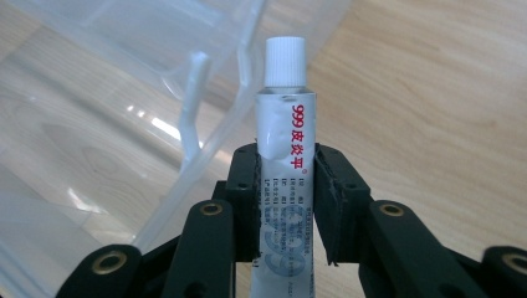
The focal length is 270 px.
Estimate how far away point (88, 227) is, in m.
0.239
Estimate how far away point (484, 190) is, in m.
0.235
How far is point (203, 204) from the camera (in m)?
0.074
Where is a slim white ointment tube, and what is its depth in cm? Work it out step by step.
Position in the image: (282, 278)
Edge pixels: (261, 167), (312, 167)
Size in the image = 312 - 261 = 51 px
True size: about 1.7 cm
Depth = focal length * true size / size in the image = 270 * 1.7 / 51 = 9.0 cm
